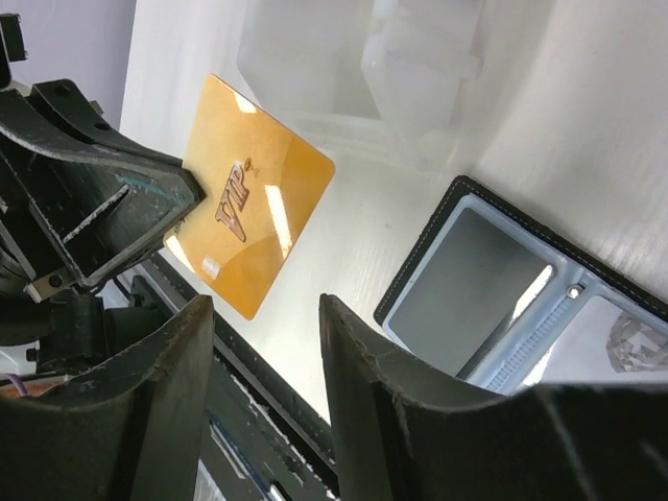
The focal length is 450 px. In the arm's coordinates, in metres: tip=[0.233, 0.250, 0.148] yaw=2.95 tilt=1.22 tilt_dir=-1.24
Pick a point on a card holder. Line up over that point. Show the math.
Card holder: at (506, 307)
Where the gripper would land: (478, 295)
Error right in the picture ≈ 0.014 m
Error up in the picture ≈ -0.005 m
Picture right, in the arm's axes = (cos(yaw), sin(yaw)) = (cos(2.95), sin(2.95)) = (-0.982, 0.190)
Picture up, in the arm's axes = (-sin(yaw), cos(yaw)) = (-0.190, -0.982)
Move = error right * picture right + error up * picture up = 0.014 * (-0.982, 0.190) + (-0.005) * (-0.190, -0.982) = (-0.013, 0.008) m
Goal = tip + move = (0.233, 0.250) + (-0.013, 0.008) = (0.220, 0.258) m
Distance to move = sqrt((-0.013)^2 + 0.008^2) = 0.015 m
Lined up already (within 0.02 m)? 0.015 < 0.02, so yes
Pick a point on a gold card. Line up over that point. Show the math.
Gold card: at (263, 174)
Where the gripper would land: (478, 295)
Error right in the picture ≈ 0.000 m
Error up in the picture ≈ 0.043 m
Picture right, in the arm's axes = (cos(yaw), sin(yaw)) = (cos(2.95), sin(2.95)) = (-0.982, 0.190)
Picture up, in the arm's axes = (-sin(yaw), cos(yaw)) = (-0.190, -0.982)
Move = error right * picture right + error up * picture up = 0.000 * (-0.982, 0.190) + 0.043 * (-0.190, -0.982) = (-0.008, -0.042) m
Goal = tip + move = (0.233, 0.250) + (-0.008, -0.042) = (0.225, 0.208) m
Distance to move = sqrt((-0.008)^2 + (-0.042)^2) = 0.043 m
Lined up already (within 0.02 m)? 0.043 >= 0.02, so no
